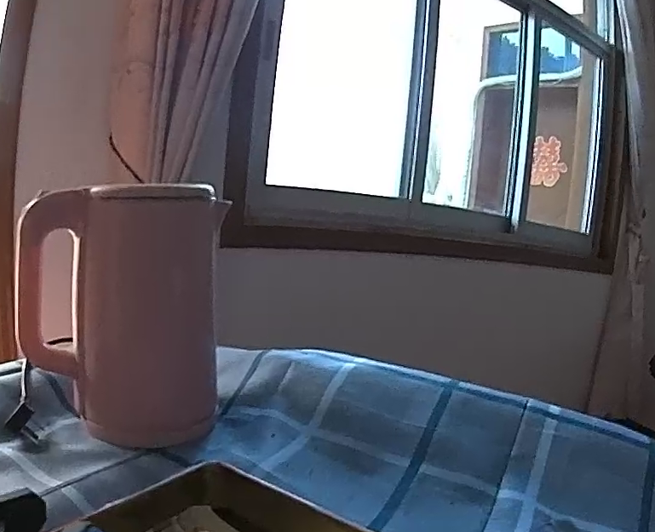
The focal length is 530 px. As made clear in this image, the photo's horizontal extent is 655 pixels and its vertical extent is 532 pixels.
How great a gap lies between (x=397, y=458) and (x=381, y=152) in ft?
4.173

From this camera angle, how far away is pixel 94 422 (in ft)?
1.396

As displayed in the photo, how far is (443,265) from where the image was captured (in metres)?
1.640

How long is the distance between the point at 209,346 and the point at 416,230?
1.200m

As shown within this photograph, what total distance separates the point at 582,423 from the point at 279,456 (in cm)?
27.5

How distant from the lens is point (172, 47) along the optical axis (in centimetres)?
99.2

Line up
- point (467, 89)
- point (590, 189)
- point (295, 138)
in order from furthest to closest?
point (590, 189) > point (467, 89) > point (295, 138)

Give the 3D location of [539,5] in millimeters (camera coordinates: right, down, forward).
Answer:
(819, -1074, 1767)

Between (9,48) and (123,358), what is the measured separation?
895 mm

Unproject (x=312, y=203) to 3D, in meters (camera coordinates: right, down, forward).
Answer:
(-0.041, -0.173, 1.421)

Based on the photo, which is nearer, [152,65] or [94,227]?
[94,227]

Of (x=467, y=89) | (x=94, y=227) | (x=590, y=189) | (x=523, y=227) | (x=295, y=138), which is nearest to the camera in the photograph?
(x=94, y=227)

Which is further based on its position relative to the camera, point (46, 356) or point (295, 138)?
point (295, 138)

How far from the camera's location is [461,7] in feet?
5.428

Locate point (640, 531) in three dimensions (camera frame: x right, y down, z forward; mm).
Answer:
(253, 196, 320)

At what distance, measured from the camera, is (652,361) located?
181.8cm

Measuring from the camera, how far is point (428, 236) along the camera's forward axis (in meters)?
1.586

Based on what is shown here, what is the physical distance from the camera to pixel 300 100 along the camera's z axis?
54.82 inches

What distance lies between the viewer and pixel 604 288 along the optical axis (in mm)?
2247

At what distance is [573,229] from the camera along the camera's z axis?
2.213 m

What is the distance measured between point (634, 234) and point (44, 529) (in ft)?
8.332

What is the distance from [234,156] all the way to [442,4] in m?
0.949

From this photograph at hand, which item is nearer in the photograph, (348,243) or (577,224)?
(348,243)
